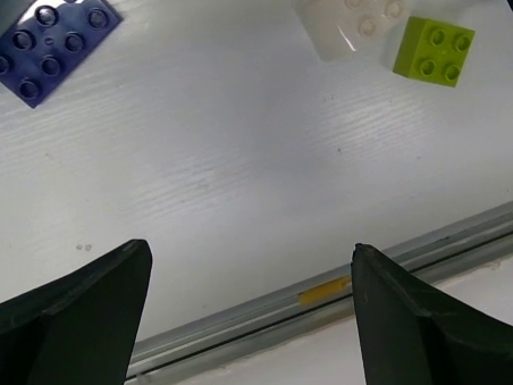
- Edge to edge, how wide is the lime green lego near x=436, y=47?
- Edge to edge, the lime green lego near x=436, y=47 spans 3.5 centimetres.
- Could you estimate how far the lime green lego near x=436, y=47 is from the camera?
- The photo places the lime green lego near x=436, y=47 at a depth of 23.8 centimetres.
